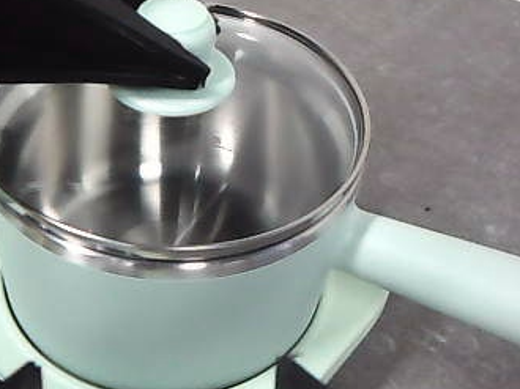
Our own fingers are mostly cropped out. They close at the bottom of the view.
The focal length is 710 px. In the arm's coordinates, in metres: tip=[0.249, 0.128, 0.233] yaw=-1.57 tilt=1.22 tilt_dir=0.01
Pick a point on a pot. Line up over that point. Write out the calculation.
Pot: at (159, 312)
Spot straight below the gripper: below the picture
Offset right in the picture ~ 0.000 m
Offset up in the picture ~ 0.092 m
Picture right, in the arm's axes = (cos(yaw), sin(yaw)) = (cos(-1.57), sin(-1.57)) = (0.001, -1.000)
Picture up, in the arm's axes = (-sin(yaw), cos(yaw)) = (1.000, 0.001)
Move = offset right * picture right + offset up * picture up = 0.000 * (0.001, -1.000) + 0.092 * (1.000, 0.001) = (0.092, 0.000) m
New position = tip + move = (0.249, 0.128) + (0.092, 0.000) = (0.341, 0.128) m
Length of the move = sqrt(0.092**2 + 0.000**2) = 0.092 m
Already lined up (within 0.02 m)? 0.092 >= 0.02, so no
